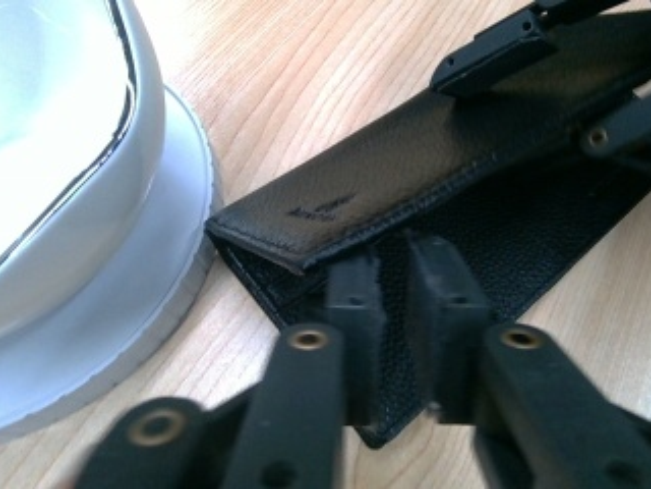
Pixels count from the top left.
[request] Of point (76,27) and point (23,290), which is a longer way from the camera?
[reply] Point (76,27)
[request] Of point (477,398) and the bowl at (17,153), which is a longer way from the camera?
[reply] The bowl at (17,153)
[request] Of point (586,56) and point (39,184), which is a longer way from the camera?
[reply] Point (39,184)
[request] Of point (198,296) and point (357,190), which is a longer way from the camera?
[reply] Point (198,296)
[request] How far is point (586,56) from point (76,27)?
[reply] 17.1 centimetres
